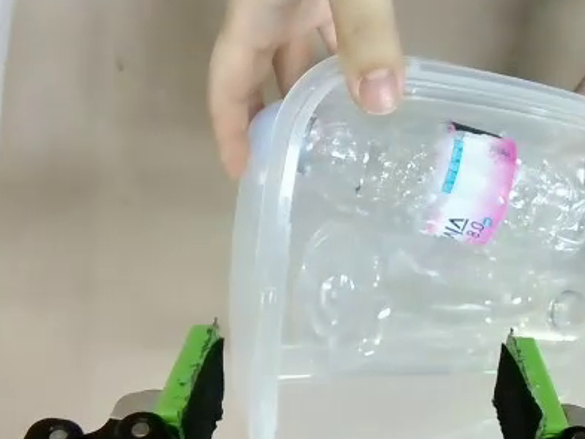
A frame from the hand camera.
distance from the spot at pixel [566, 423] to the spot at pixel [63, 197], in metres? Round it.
That's roughly 0.33 m.
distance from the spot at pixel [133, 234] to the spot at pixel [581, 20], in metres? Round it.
That's roughly 0.48 m.
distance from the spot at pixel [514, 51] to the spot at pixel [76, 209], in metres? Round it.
That's roughly 0.40 m.
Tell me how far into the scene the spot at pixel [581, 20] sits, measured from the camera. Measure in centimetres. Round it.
49 cm or so.
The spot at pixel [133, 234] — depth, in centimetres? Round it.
37 cm or so.
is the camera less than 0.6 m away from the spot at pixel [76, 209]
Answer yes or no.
yes
